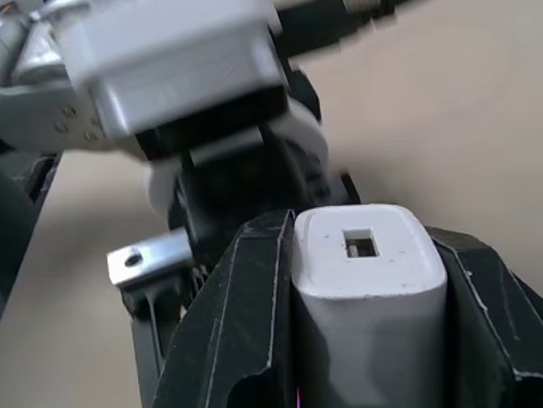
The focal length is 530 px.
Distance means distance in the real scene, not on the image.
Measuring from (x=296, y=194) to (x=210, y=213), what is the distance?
0.025 metres

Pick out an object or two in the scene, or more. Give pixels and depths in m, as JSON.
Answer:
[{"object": "white charger", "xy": [365, 301], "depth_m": 0.069}]

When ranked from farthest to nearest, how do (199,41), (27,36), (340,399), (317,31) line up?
(27,36) → (317,31) → (199,41) → (340,399)

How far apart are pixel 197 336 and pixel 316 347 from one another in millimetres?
18

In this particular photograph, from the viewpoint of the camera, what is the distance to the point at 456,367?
0.071m

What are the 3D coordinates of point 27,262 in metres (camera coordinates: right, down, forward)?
(-0.134, 0.032, 0.301)

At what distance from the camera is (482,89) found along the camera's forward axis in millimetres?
299

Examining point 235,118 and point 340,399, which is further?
point 235,118

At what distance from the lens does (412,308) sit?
69 millimetres

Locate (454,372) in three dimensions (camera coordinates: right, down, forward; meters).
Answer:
(0.025, 0.023, 0.071)

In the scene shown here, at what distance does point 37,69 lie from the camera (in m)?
0.222

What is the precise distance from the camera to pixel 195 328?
0.212 ft

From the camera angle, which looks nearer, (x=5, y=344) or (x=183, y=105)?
(x=183, y=105)

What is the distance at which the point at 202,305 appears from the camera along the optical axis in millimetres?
69

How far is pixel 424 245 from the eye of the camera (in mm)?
79

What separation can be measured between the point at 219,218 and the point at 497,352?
0.099 m

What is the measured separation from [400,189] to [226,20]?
164mm

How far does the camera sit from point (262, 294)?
6.8 cm
